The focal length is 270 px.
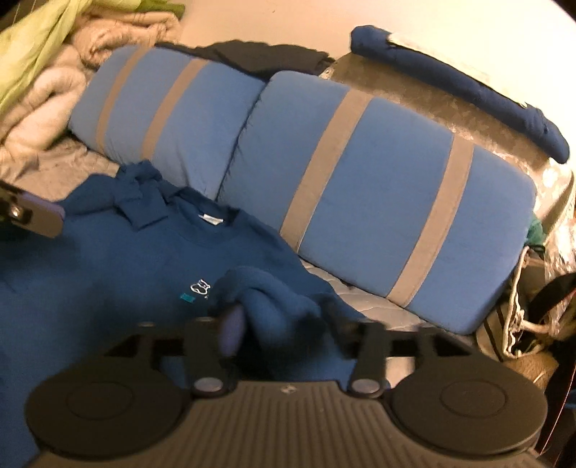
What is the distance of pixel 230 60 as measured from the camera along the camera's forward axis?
49.0 centimetres

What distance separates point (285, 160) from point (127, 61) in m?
0.56

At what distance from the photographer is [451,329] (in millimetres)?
408

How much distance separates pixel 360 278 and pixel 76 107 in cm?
89.2

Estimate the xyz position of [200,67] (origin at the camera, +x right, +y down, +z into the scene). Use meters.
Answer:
(-0.199, -0.403, 0.493)

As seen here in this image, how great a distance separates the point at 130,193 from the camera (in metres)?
0.39

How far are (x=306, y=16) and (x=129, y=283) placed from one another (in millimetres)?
880

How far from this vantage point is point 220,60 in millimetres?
497

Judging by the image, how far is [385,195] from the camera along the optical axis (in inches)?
16.10

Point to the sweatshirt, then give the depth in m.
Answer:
(118,273), 0.312 m

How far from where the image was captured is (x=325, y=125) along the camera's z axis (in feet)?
1.41

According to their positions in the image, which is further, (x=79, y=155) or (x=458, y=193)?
(x=79, y=155)

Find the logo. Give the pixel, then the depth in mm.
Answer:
[199, 287], 352 mm

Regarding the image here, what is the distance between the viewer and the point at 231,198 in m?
0.51

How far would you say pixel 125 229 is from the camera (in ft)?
1.25

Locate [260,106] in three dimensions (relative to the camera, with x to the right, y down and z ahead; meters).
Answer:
(-0.052, -0.266, 0.467)

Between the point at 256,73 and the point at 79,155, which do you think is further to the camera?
the point at 79,155

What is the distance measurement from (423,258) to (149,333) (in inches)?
16.63
